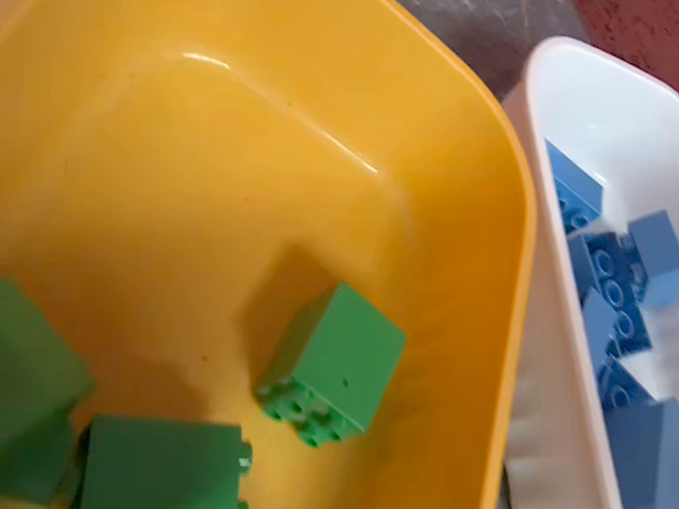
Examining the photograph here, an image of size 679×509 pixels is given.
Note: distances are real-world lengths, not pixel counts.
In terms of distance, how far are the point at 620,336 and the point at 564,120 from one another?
116 mm

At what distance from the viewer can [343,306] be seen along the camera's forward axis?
0.638 feet

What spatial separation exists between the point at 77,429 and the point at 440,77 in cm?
16.8

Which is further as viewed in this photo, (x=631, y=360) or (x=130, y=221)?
(x=631, y=360)

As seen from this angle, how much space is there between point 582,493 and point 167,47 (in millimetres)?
215

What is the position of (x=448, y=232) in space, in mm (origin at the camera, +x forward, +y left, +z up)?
(246, -48, 8)

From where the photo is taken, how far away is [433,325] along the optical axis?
0.739 feet

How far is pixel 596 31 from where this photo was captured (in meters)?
0.491

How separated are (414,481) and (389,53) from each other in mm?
147

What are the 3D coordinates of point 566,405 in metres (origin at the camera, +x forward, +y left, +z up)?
(0.203, -0.086, -0.053)

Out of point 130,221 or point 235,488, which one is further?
point 130,221

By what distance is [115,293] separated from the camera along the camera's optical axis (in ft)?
0.635

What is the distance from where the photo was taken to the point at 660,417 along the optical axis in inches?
8.71

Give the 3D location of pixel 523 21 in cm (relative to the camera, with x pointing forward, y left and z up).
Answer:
(38.3, -12.3, 14.2)

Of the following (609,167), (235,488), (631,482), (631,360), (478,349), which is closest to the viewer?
(235,488)

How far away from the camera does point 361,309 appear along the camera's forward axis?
19.8 cm

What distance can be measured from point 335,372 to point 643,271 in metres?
0.186

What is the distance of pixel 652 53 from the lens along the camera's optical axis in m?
0.457

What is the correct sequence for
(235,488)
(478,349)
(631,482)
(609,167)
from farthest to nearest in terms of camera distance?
(609,167)
(631,482)
(478,349)
(235,488)

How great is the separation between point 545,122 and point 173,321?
223 millimetres

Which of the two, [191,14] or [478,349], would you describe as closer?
[478,349]

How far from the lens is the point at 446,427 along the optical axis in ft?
0.610

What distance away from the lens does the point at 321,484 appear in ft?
0.659
